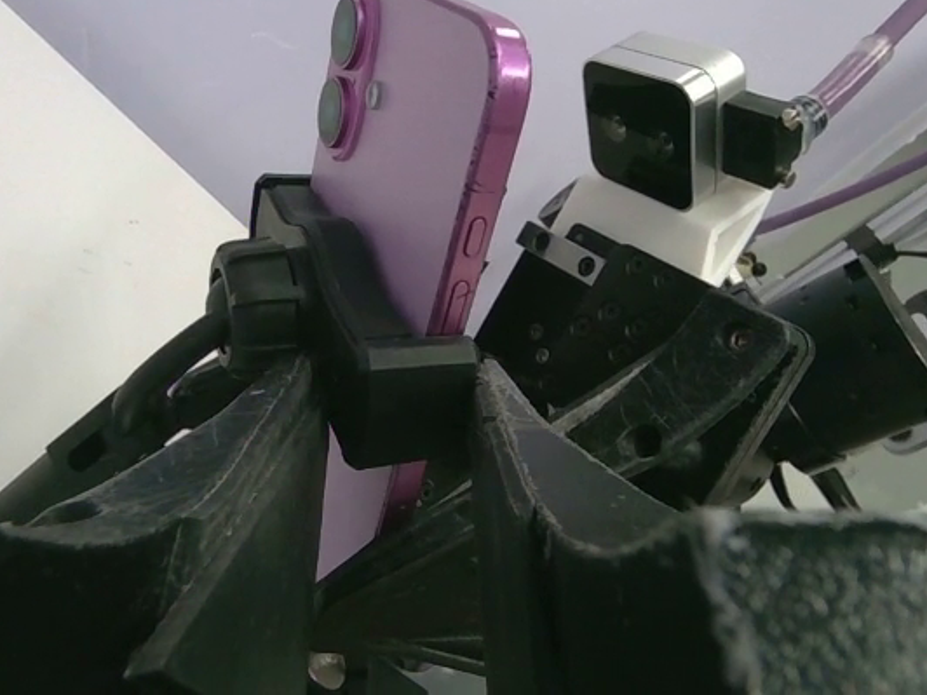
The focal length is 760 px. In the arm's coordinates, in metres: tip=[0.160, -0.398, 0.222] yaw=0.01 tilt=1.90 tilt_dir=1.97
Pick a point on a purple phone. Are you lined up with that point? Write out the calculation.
Purple phone: at (424, 94)
Going straight down, the gripper lands: below the image
Offset right in the image ≈ -0.035 m
Offset up in the image ≈ 0.009 m
Image right, in the arm's axes = (cos(yaw), sin(yaw)) = (cos(0.01), sin(0.01)) = (1.000, 0.010)
Image up, in the arm's axes = (-sin(yaw), cos(yaw)) = (-0.010, 1.000)
Move = offset right × image right + offset up × image up = -0.035 × (1.000, 0.010) + 0.009 × (-0.010, 1.000) = (-0.035, 0.009) m
Target = tip + move = (0.160, -0.398) + (-0.035, 0.009) = (0.125, -0.389) m
Length of the move = √((-0.035)² + 0.009²) = 0.036 m
Lined up (within 0.02 m)? 0.036 ≥ 0.02, so no
